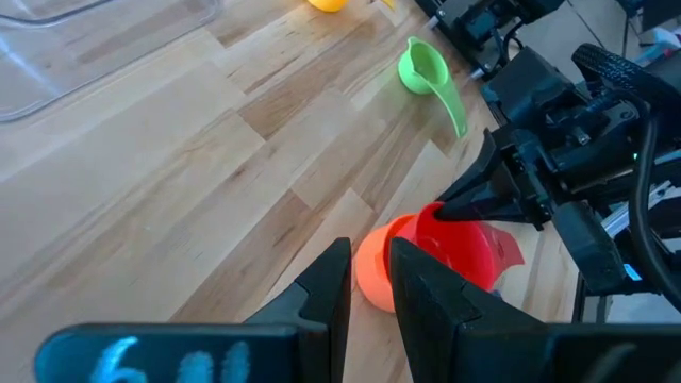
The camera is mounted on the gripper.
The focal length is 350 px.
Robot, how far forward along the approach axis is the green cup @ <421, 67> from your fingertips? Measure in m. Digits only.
0.38
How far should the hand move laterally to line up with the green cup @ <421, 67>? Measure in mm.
91 right
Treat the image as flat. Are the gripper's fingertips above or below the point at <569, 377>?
above
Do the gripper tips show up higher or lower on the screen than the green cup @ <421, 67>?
lower
